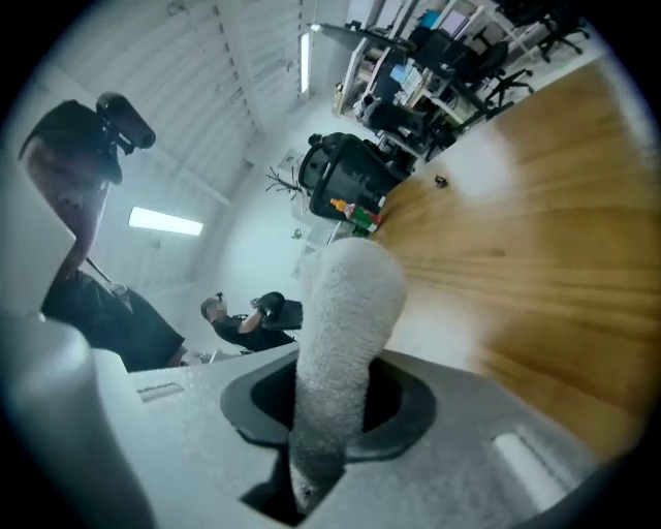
Question: Is the spot at (275, 227) further away from the camera than the spot at (465, 345)?
Answer: yes

Question: Is the spot at (375, 179) further away from the camera than the spot at (445, 145)?
Answer: no

Question: Is the spot at (213, 155) further away from the camera than the spot at (208, 209)?
Answer: no

